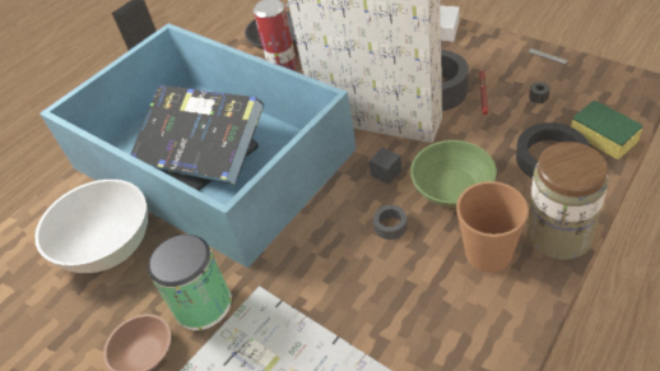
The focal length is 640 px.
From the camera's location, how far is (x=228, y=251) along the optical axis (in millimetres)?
889

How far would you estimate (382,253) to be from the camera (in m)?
0.872

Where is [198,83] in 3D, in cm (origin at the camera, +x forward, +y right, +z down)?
(116.6, -23.7, -18.5)

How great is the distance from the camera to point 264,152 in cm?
103.0

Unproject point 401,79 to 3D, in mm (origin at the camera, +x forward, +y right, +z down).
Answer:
(922, 106, -156)

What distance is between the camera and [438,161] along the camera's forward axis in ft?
3.117

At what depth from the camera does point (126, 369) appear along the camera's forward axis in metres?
0.806

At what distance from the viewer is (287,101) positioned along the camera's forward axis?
1023mm

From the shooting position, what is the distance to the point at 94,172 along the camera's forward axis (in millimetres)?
1017

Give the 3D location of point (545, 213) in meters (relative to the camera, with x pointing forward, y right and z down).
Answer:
(0.769, 0.267, 0.035)

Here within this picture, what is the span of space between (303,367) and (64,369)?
0.299m

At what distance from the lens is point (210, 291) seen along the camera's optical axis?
2.598 feet

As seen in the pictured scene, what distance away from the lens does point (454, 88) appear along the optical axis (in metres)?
1.012
